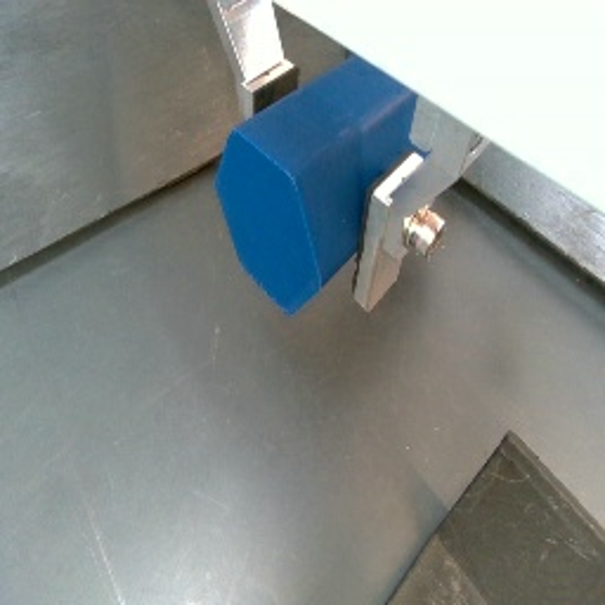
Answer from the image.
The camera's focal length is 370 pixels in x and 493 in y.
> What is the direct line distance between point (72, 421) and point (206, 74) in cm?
Approximately 17.5 cm.
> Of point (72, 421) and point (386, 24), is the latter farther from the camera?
no
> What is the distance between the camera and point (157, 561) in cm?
13.9 cm, roughly.
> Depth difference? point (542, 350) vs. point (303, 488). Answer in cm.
Point (542, 350) is 3.6 cm farther back.
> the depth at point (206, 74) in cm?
24.0 cm or so.
